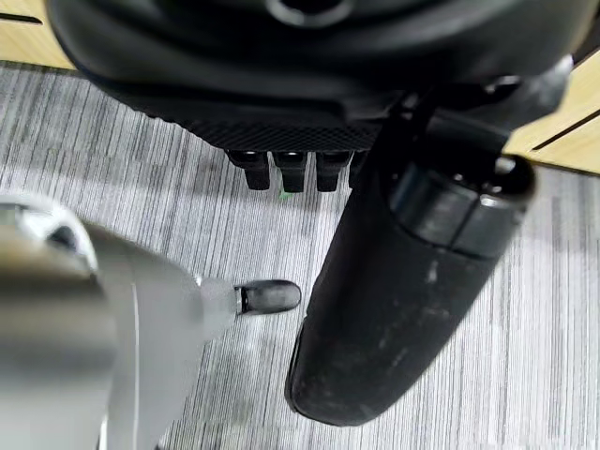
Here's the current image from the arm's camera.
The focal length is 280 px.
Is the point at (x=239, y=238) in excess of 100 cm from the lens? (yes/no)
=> No
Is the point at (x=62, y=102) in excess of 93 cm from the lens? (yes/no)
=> No
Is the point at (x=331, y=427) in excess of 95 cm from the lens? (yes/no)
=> No
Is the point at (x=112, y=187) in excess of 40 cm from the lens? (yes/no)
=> Yes
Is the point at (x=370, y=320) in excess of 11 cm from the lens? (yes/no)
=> No
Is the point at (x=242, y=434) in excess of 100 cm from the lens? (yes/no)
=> No
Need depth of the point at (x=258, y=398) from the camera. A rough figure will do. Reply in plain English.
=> Its depth is about 56 cm.
